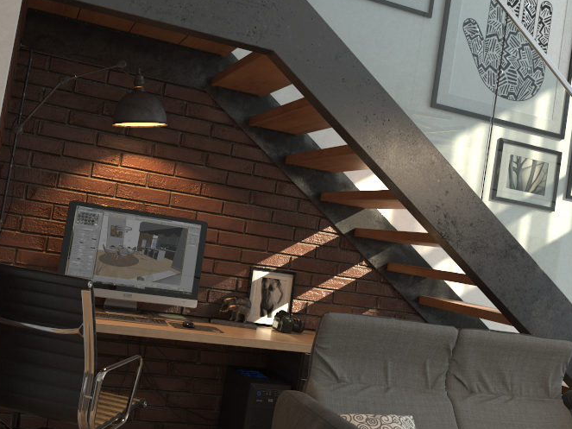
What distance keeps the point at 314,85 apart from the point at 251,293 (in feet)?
5.10

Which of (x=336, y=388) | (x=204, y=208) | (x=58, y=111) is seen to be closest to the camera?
(x=336, y=388)

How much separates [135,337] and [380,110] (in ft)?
6.10

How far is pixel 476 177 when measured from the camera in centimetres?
353

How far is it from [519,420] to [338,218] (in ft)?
5.48

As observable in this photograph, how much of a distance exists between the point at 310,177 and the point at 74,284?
6.39ft

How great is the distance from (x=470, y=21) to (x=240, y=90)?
137 centimetres

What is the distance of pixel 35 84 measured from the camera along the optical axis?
13.1 feet

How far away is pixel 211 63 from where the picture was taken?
4.29 m

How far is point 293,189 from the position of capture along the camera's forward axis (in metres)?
4.47

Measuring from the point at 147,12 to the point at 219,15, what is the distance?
0.94ft

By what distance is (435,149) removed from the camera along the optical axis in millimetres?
3410

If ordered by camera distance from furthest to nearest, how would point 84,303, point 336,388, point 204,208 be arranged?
point 204,208 → point 336,388 → point 84,303

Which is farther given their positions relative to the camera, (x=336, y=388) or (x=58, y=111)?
(x=58, y=111)

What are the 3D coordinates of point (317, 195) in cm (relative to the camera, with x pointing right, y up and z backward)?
(18, 11, -450)

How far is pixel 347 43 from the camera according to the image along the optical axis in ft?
10.8

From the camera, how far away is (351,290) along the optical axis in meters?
4.60

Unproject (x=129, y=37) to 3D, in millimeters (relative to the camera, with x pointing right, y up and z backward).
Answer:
(-833, 947, -4132)

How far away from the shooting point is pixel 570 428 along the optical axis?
3.40m

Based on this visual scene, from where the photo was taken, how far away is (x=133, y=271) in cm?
399

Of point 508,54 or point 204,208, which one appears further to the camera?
point 204,208

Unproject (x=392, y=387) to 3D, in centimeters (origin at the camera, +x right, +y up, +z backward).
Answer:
(45, -73, -321)

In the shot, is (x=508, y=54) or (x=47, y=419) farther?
(x=47, y=419)
